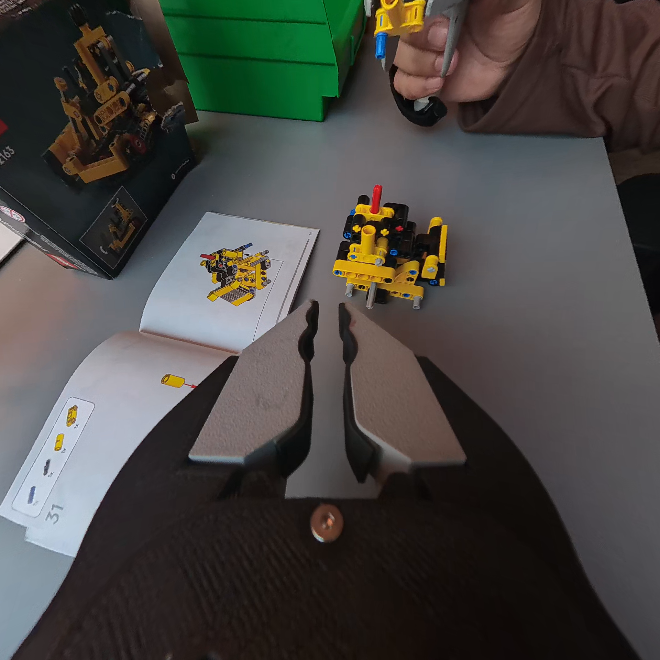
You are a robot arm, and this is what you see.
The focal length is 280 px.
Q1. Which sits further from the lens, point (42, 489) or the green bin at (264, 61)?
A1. The green bin at (264, 61).

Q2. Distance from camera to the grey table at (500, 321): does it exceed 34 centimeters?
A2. Nope.

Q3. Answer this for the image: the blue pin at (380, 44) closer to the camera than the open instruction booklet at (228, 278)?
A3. Yep.

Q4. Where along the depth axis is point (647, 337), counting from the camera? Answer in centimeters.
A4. 18.2 centimeters.

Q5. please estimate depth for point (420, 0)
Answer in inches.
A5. 4.8 inches.

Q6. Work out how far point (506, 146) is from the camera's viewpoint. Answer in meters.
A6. 0.266 meters.

